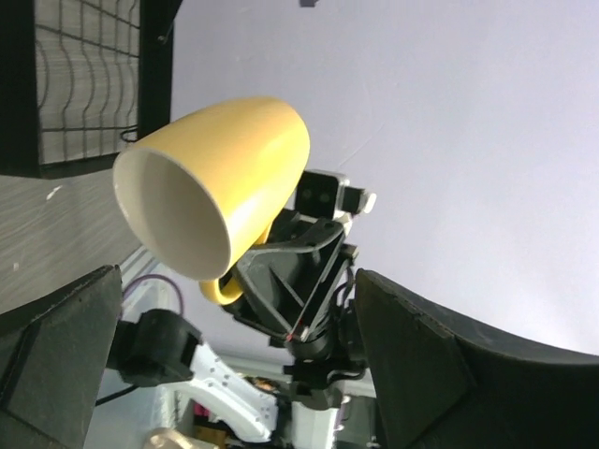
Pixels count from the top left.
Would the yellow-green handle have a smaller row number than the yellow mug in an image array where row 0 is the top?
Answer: no
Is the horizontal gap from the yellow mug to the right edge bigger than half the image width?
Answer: yes
